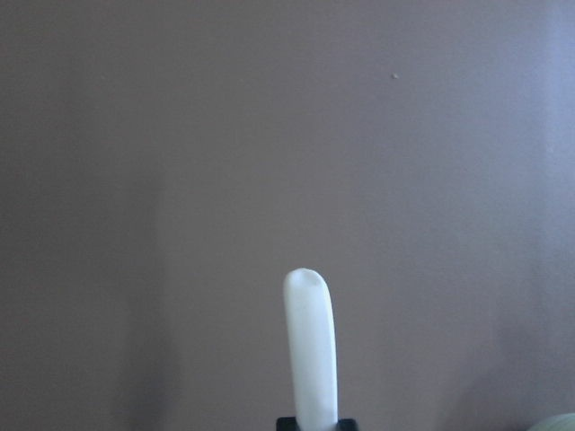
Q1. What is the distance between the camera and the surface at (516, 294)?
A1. approximately 316 mm

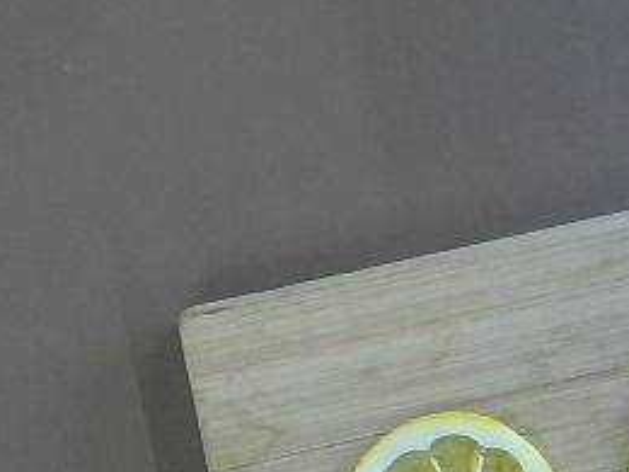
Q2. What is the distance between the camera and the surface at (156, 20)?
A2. approximately 305 mm

